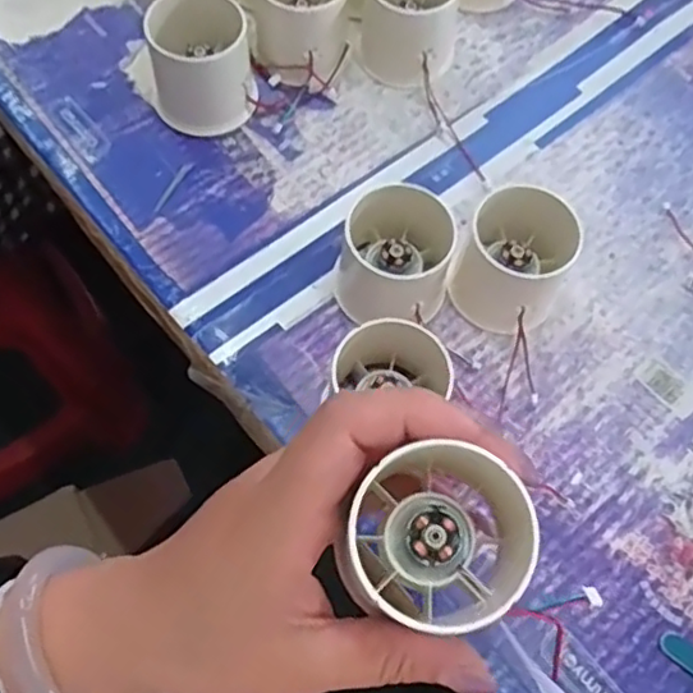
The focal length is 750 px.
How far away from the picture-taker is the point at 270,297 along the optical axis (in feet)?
1.233

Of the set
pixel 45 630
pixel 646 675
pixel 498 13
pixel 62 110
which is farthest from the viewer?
pixel 498 13

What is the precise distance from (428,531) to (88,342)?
0.785 metres

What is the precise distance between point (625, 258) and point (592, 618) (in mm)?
187

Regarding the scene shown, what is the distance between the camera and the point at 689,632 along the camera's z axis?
0.317 metres

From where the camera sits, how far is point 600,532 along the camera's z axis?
0.333m

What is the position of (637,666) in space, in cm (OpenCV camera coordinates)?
(12.4, 13.6, 31.0)

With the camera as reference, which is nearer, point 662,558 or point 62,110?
point 662,558

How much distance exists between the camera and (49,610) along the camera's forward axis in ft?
0.806

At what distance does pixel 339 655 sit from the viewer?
21.7cm

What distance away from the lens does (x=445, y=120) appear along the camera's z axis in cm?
42.8

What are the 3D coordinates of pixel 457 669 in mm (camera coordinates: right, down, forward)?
(33, 96, 216)

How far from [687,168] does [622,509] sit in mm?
203

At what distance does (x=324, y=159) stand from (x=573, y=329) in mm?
163

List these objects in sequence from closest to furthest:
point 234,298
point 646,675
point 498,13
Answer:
point 646,675, point 234,298, point 498,13

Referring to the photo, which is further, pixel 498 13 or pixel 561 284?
pixel 498 13

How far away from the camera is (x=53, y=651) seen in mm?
240

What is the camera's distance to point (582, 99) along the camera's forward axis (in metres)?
0.438

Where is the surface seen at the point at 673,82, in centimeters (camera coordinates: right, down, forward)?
(19.0, -15.3, 44.2)

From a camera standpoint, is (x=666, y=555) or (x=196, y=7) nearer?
(x=666, y=555)

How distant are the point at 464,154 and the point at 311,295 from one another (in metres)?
0.124

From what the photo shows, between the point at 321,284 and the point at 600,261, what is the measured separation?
0.148 metres

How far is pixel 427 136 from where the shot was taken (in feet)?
1.393
